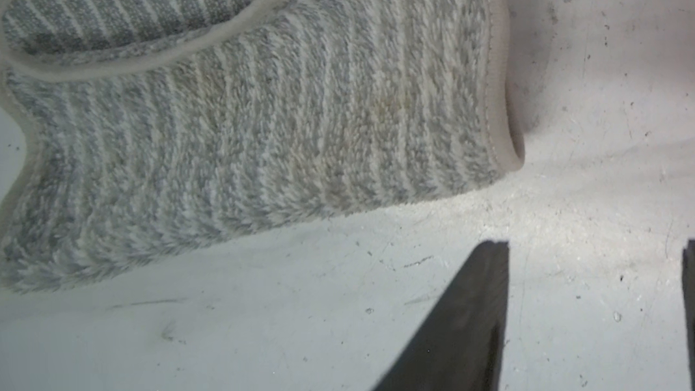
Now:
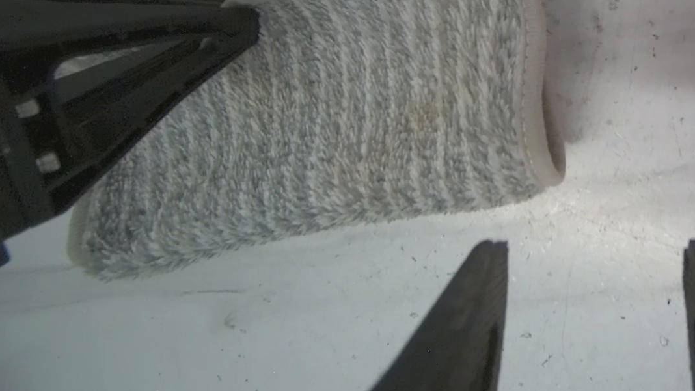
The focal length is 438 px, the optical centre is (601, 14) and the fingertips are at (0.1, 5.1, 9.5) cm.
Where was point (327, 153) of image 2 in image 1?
[281, 149]
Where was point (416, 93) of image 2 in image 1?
[378, 86]
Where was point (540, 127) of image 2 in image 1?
[503, 115]
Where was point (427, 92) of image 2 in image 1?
[390, 85]
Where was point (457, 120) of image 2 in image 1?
[420, 111]
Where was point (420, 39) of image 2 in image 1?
[385, 33]
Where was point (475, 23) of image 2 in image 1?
[440, 16]
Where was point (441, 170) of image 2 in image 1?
[402, 161]
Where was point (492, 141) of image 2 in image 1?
[456, 130]
